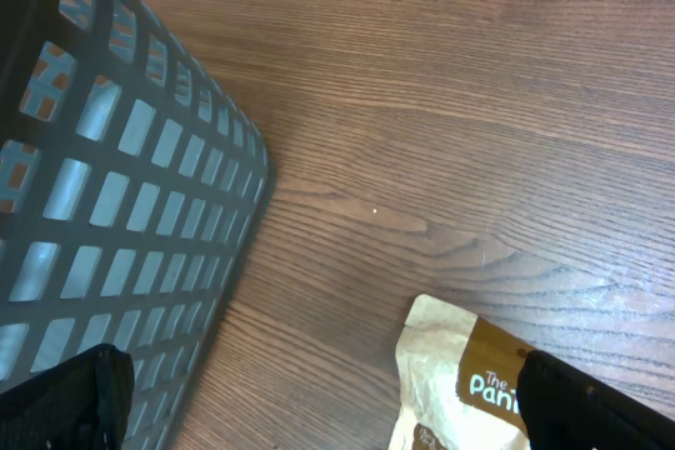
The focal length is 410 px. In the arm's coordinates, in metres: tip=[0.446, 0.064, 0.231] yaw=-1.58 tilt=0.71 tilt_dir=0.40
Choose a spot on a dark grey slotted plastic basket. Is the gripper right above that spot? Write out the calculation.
Dark grey slotted plastic basket: pixel (99, 170)
Spot straight below the gripper: (412, 324)
Gap right in the picture ≈ -0.114 m
Gap up in the picture ≈ 0.070 m
Picture right, in the arm's axes = (cos(yaw), sin(yaw)) = (cos(-1.58), sin(-1.58)) = (-0.009, -1.000)
Picture up, in the arm's axes = (-sin(yaw), cos(yaw)) = (1.000, -0.009)
Move = gap right × picture right + gap up × picture up = -0.114 × (-0.009, -1.000) + 0.070 × (1.000, -0.009) = (0.071, 0.113) m
New position = tip + move = (0.446, 0.064) + (0.071, 0.113) = (0.517, 0.177) m
Distance to move = √(0.071² + 0.113²) = 0.133 m
Lined up (within 0.02 m)? 0.133 ≥ 0.02, so no
